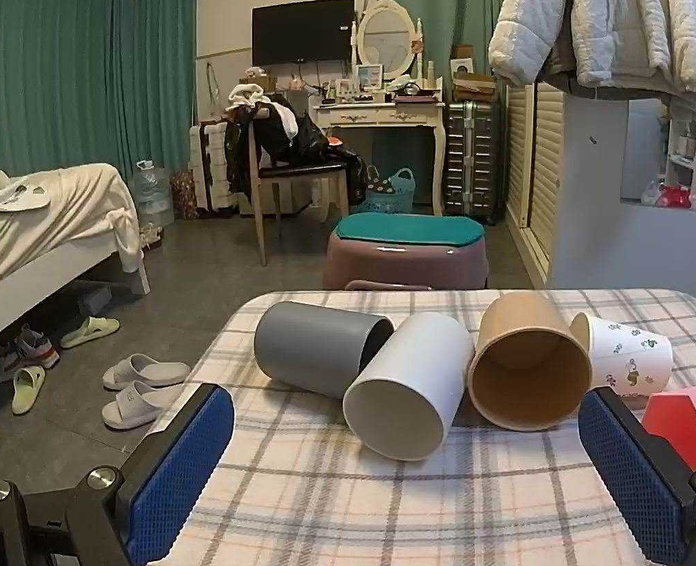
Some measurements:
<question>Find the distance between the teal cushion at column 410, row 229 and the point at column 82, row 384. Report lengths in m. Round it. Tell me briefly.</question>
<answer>Just about 1.15m.</answer>
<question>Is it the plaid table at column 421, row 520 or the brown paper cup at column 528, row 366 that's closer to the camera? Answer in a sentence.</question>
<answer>The plaid table is nearer.</answer>
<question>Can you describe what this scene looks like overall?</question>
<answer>It is a lived-in bedroom seen from behind a gripper with blue pads, which faces a table with a checked cloth and several cups lying on it. Behind the table are a stool, a chair piled with clothes, a dressing table with a mirror and some suitcases. A bed and a few pairs of shoes are on the left.</answer>
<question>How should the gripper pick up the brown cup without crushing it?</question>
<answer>Grip its sides gently.</answer>
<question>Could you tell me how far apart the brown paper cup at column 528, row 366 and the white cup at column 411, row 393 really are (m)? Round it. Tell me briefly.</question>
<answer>Roughly 0.15m in a straight line.</answer>
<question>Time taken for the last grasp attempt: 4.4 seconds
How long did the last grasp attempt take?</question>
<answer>The last grasp attempt took 4.4 seconds.</answer>
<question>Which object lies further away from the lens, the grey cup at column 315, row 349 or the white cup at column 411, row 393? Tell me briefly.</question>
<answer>The grey cup, I'd say.</answer>
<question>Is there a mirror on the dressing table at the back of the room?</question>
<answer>Yes, an oval one.</answer>
